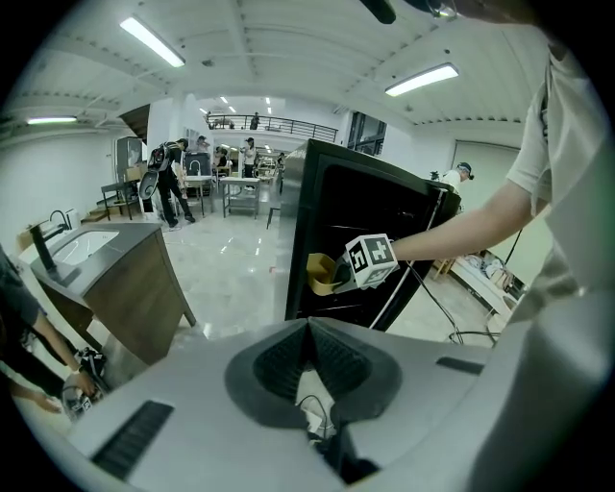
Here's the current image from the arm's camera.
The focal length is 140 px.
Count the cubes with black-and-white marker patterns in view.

One

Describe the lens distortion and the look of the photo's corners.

The view is strongly curved like a fisheye image, with dark corners.

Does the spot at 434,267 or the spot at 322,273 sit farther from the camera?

the spot at 434,267

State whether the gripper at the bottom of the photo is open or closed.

Closed

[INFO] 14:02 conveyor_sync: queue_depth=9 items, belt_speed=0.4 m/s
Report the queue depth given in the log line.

9 items

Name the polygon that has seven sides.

Heptagon

